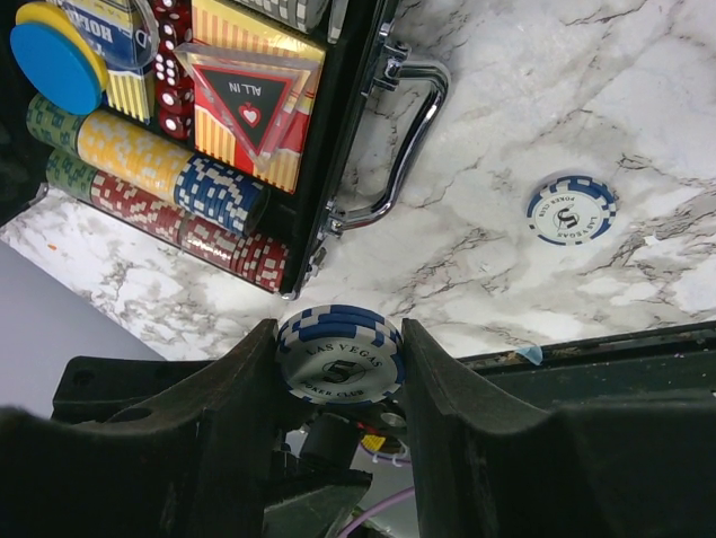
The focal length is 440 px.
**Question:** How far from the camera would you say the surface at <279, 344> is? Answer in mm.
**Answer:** 130 mm.

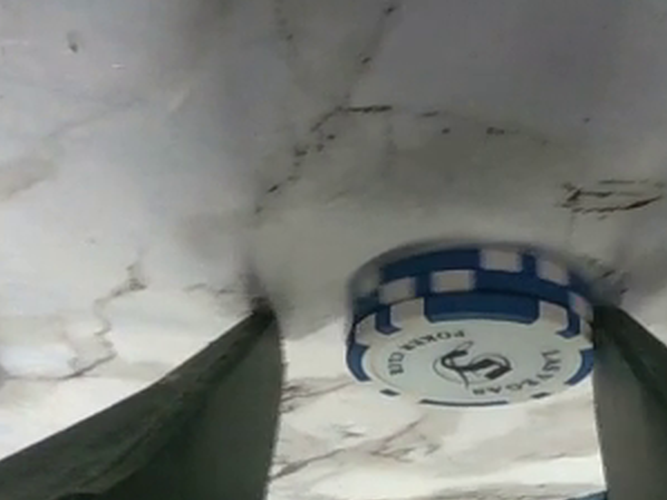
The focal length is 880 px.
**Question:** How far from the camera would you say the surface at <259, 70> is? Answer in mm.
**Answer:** 96 mm.

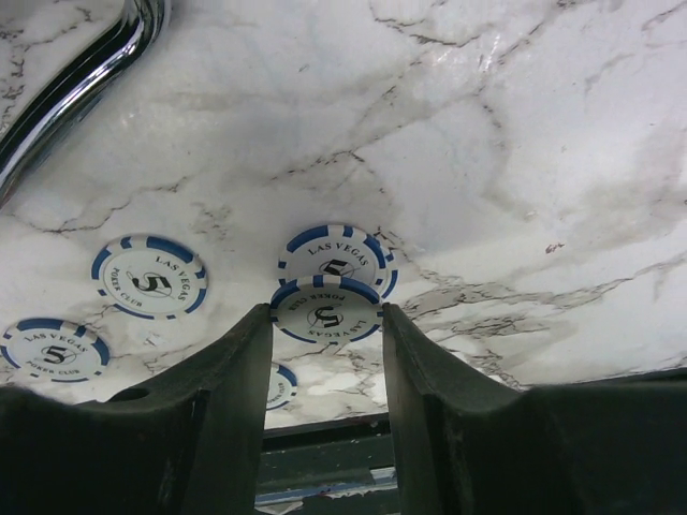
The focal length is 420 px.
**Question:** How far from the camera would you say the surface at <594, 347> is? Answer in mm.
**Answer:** 216 mm.

